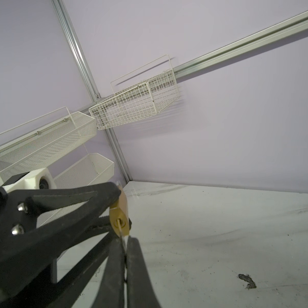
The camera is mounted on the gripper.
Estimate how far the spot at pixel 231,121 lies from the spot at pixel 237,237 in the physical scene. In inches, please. approx. 11.6 in
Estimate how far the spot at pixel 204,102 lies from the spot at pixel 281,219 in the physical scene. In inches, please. approx. 13.5 in
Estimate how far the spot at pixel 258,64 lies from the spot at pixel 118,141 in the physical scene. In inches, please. approx. 23.3 in
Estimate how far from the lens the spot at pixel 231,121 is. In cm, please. approx. 55.5 cm
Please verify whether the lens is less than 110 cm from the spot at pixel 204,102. yes
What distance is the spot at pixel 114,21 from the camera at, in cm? approx. 56.6 cm
